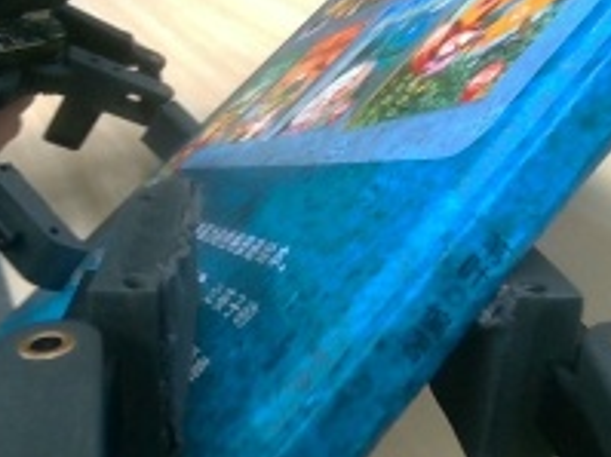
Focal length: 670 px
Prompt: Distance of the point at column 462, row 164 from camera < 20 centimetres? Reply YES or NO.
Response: YES

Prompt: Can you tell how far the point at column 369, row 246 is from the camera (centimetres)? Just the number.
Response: 8.2

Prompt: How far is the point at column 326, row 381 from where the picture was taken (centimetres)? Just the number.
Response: 6.9

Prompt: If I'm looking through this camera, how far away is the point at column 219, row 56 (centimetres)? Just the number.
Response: 38.6

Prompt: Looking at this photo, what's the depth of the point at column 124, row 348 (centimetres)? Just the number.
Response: 7.1

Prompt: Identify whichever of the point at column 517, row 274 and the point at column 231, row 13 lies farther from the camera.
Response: point at column 231, row 13

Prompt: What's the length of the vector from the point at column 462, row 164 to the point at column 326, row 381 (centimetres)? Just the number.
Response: 3.1

